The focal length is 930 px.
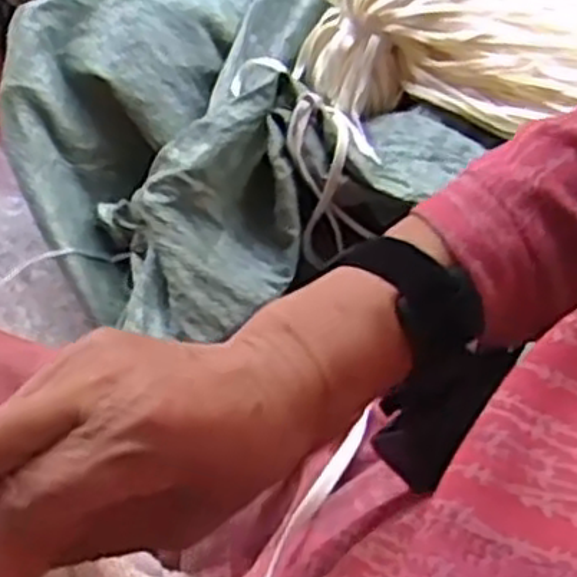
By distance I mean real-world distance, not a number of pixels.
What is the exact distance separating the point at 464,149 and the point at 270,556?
44.6 centimetres

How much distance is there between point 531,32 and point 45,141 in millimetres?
471

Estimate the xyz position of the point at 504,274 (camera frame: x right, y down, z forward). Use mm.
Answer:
(88, -6, 373)

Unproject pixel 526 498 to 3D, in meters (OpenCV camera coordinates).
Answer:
(0.071, 0.063, 0.279)

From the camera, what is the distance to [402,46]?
0.811 metres

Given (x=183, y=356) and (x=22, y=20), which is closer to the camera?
(x=183, y=356)

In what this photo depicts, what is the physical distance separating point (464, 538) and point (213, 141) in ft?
1.812

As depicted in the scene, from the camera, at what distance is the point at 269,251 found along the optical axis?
828mm

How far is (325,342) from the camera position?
354 millimetres

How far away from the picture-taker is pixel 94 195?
928 millimetres

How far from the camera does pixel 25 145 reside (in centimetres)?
91.1

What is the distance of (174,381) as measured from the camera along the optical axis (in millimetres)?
311

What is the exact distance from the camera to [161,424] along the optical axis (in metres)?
0.296

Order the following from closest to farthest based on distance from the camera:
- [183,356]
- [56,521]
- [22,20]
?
[56,521] < [183,356] < [22,20]

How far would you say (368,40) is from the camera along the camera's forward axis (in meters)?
0.812

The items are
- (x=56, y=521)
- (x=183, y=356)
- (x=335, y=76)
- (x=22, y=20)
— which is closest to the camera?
(x=56, y=521)

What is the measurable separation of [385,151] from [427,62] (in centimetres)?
8.7

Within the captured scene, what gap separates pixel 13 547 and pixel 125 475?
43 mm

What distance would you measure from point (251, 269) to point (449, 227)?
1.443ft

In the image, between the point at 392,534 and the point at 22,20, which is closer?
the point at 392,534

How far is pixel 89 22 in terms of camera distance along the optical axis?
923mm

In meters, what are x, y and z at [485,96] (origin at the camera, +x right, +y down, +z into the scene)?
(0.171, -0.166, 0.788)
